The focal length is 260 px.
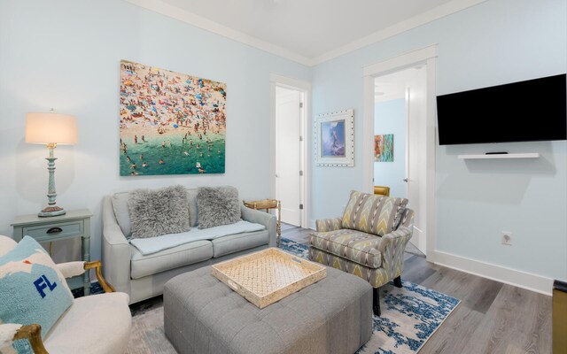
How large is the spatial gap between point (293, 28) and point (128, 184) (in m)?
2.87

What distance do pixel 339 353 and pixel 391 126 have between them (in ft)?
18.4

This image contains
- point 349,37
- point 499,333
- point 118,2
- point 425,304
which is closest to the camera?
point 499,333

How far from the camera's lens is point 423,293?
95.8 inches

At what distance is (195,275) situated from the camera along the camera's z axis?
180cm

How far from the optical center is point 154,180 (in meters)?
3.01

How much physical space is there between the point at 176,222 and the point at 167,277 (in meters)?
0.57

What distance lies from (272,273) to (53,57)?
275 cm

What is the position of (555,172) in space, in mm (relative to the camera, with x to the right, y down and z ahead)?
(2451, -44, 2381)

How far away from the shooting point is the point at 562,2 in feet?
7.64

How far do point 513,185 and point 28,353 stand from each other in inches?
143

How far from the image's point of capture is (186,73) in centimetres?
321

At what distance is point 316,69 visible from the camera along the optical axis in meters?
4.59

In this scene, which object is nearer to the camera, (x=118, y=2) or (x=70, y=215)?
(x=70, y=215)

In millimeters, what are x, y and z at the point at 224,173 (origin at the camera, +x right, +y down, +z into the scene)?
(-800, -54, 3582)

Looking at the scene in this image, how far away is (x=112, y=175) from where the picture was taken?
9.01 ft

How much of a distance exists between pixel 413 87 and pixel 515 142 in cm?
180

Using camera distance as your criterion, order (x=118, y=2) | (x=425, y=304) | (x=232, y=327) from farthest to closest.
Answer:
(x=118, y=2) → (x=425, y=304) → (x=232, y=327)

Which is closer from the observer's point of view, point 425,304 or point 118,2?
point 425,304

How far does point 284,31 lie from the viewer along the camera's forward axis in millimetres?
3658

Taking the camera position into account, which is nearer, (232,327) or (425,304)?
(232,327)

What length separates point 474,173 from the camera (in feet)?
9.36

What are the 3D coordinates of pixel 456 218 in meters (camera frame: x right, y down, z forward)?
(1.97, 0.47, 3.00)
